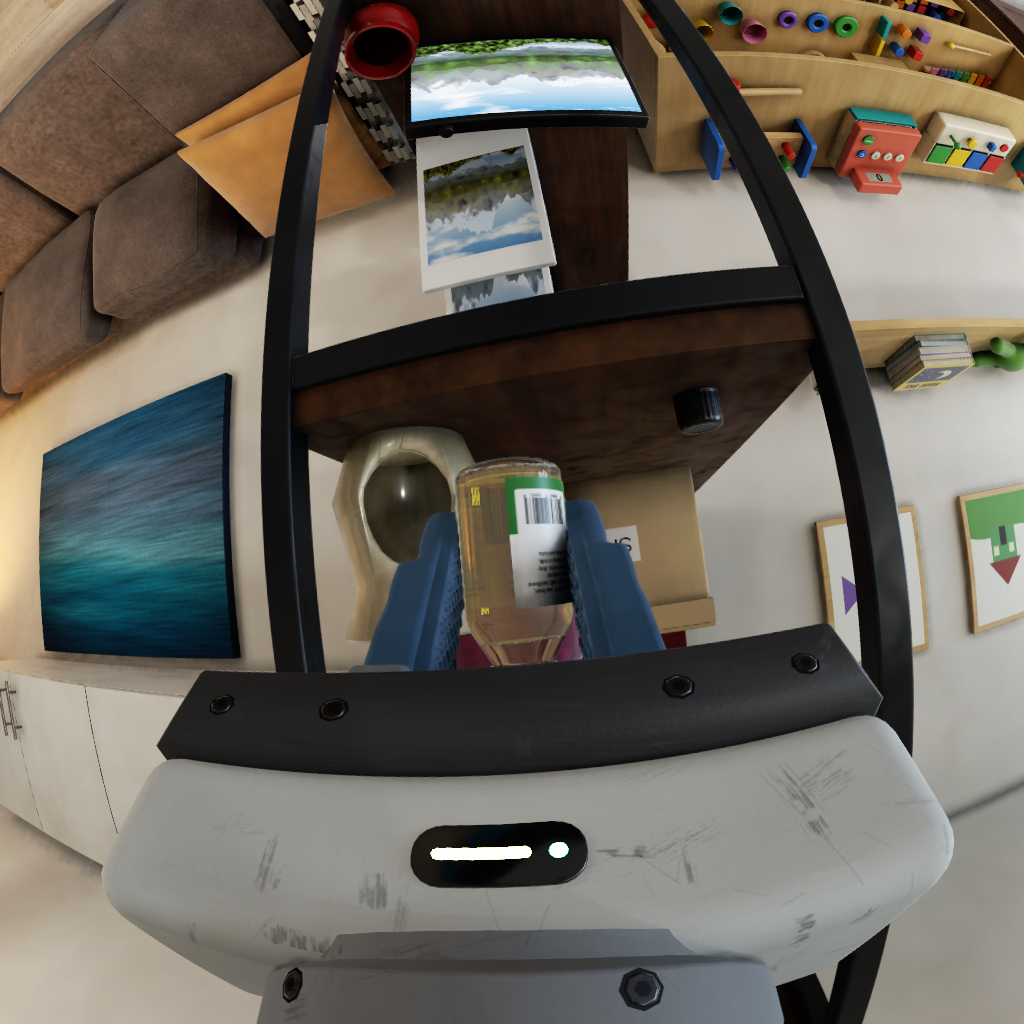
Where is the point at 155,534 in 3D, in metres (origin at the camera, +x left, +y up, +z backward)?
(1.022, -0.065, -1.231)

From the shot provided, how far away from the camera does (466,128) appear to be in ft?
1.130

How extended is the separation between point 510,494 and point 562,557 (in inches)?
0.90

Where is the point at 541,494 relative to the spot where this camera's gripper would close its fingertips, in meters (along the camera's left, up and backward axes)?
(-0.007, 0.012, 0.024)

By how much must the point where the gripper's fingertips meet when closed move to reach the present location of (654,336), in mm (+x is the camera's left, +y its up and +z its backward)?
(-57, 78, -30)

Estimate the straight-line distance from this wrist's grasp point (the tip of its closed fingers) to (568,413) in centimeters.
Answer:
11.1

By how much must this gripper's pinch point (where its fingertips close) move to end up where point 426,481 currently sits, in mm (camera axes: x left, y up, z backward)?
(52, 25, -141)

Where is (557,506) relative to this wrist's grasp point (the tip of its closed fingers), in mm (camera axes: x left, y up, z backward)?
(-12, 8, 21)

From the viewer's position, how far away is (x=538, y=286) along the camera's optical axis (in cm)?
51.9

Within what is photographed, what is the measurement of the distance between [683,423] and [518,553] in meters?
0.141

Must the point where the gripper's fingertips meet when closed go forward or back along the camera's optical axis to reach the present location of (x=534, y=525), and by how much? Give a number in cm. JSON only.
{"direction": "back", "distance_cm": 2.7}

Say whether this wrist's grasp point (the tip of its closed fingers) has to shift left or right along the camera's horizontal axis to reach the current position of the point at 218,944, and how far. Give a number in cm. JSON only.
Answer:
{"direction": "left", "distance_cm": 3.4}

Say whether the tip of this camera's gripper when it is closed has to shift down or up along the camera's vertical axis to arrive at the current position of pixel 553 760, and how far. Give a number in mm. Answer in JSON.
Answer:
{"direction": "down", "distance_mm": 24}

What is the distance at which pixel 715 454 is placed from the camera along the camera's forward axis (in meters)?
0.393

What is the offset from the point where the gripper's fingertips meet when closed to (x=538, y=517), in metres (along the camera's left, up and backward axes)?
(-0.006, 0.005, 0.026)

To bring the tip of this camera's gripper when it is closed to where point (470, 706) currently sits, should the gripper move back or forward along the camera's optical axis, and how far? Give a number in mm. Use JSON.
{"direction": "back", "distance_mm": 95}

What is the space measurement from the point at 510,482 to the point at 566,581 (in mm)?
31

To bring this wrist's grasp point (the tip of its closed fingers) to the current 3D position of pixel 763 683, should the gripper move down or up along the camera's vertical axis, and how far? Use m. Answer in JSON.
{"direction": "down", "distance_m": 0.018}

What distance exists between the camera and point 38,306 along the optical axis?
1087mm

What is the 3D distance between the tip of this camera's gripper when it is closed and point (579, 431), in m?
0.142
